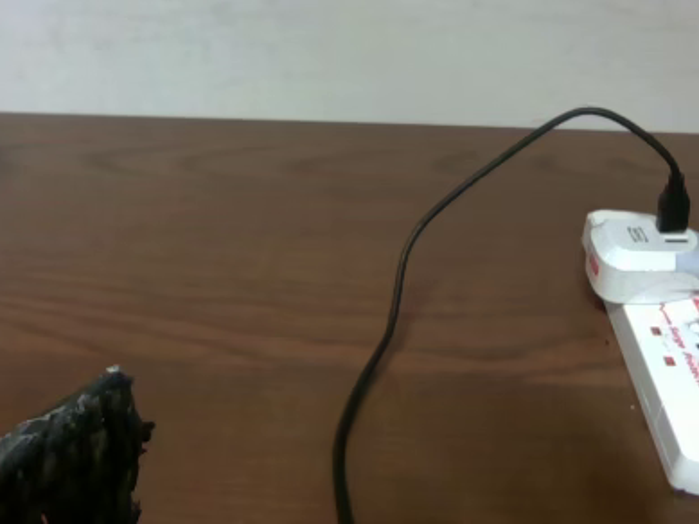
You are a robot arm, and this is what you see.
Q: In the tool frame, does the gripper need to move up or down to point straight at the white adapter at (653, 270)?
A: Down.
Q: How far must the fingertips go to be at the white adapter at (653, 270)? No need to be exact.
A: 26 centimeters.
